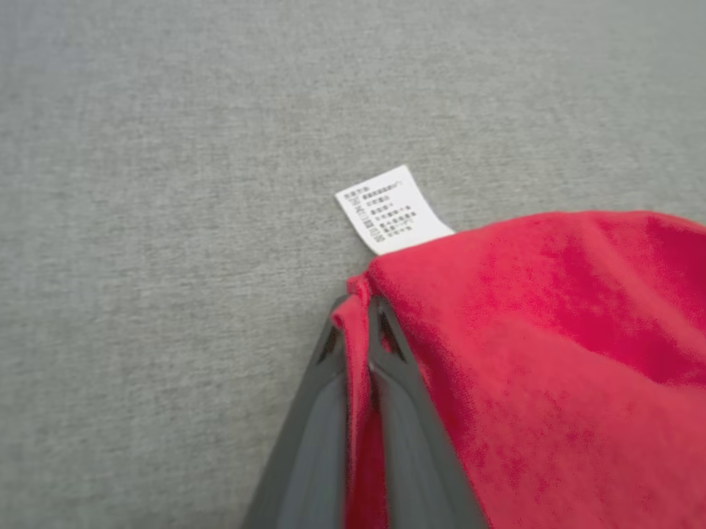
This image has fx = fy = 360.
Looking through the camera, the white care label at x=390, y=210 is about 0.116 meters away.
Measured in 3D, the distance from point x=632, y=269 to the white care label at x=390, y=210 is 0.080 meters.
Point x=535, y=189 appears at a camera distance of 0.127 meters.
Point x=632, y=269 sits 0.109 meters from the camera.
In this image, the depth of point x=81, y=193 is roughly 0.109 meters.
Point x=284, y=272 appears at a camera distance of 0.104 meters.
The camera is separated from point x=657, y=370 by 0.097 meters.
